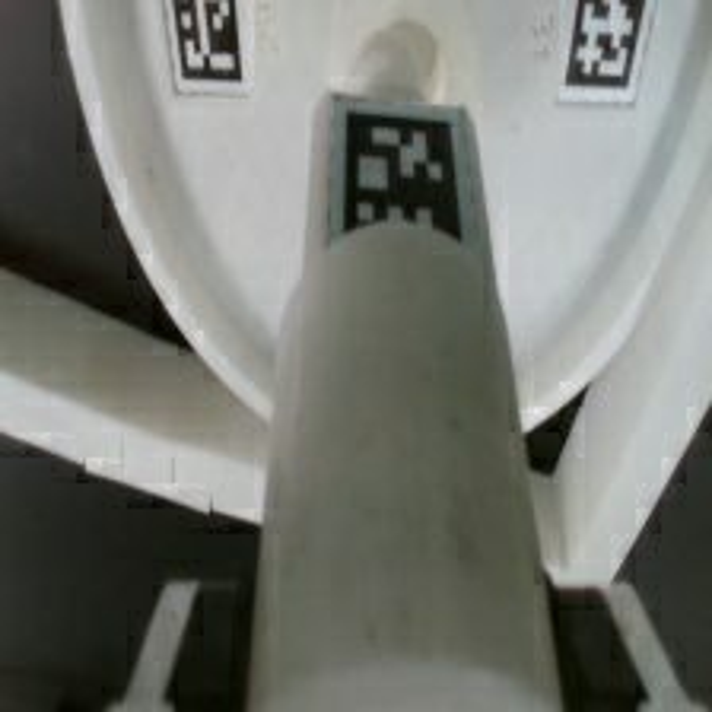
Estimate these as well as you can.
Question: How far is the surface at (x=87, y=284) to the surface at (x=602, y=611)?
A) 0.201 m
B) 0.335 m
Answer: A

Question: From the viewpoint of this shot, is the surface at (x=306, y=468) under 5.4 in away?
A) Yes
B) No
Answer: A

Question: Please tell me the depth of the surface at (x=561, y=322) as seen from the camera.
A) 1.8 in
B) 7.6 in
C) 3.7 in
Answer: B

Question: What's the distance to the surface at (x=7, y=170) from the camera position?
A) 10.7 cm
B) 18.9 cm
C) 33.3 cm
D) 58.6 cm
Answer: B

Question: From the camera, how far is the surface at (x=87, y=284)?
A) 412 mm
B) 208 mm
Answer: B

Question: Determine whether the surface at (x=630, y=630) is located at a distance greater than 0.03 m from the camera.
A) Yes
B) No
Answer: A

